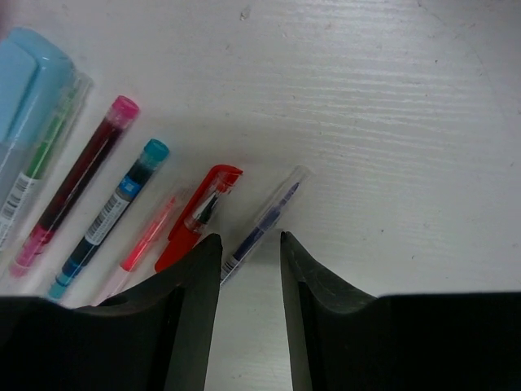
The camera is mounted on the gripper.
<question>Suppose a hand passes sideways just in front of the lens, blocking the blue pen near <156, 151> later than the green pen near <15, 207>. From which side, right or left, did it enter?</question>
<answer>Left</answer>
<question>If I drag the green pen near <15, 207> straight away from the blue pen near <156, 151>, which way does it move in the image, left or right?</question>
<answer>Left</answer>
